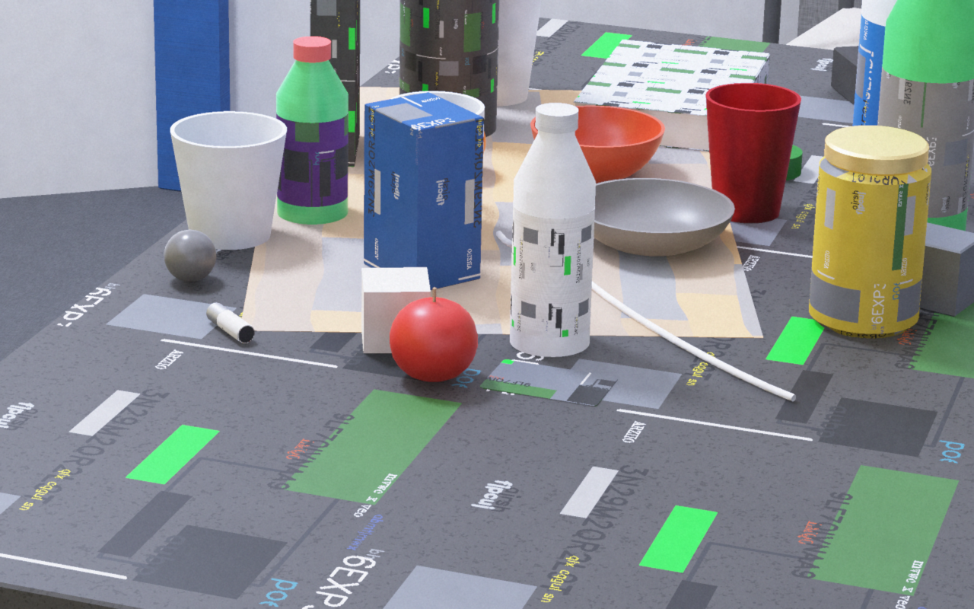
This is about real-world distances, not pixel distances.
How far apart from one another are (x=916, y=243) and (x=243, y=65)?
2973 mm

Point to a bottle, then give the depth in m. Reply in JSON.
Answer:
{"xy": [552, 240], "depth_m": 1.887}

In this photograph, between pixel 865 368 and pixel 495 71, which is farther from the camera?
pixel 495 71

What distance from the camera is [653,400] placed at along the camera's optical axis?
6.079 ft

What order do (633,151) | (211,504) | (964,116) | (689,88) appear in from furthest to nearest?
(689,88)
(633,151)
(964,116)
(211,504)

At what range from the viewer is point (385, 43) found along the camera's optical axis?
4.86m

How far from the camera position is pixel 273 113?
4848 mm

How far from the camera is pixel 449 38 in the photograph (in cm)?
233.2

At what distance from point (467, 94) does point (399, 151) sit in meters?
0.36

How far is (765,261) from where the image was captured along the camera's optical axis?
211.0 cm

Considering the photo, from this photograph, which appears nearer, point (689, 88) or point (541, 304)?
point (541, 304)

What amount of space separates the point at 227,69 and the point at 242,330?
9.331 ft

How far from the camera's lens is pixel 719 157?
2176mm

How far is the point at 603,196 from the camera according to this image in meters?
2.17

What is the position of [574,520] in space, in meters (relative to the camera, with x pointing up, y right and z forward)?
(-0.135, 0.055, 1.678)

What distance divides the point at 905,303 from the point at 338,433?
44.8cm

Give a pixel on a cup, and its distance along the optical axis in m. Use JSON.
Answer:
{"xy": [751, 146], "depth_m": 2.156}

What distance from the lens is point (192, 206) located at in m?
2.10

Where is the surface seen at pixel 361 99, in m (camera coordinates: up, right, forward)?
(0.190, -0.117, 2.480)
